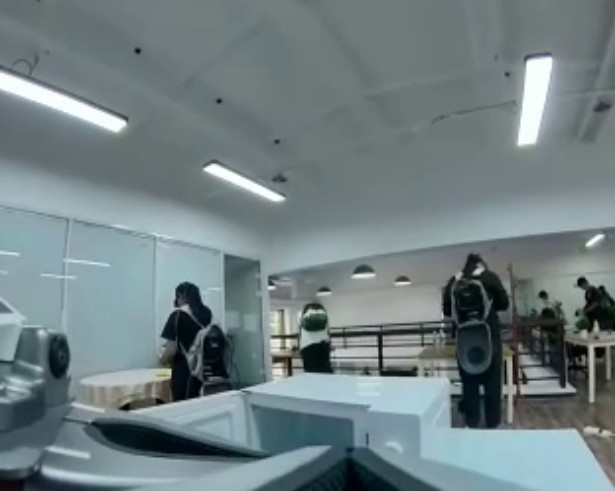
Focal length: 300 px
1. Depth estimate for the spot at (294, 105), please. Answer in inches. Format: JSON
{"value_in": 138.4}
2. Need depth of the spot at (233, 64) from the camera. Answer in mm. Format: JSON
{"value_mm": 2887}
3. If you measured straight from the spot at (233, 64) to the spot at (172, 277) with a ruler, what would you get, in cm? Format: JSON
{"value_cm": 262.5}
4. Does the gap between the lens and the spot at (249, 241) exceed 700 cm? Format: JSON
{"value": false}
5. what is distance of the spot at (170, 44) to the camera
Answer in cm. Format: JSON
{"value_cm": 256.9}
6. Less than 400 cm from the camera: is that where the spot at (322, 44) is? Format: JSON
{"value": true}
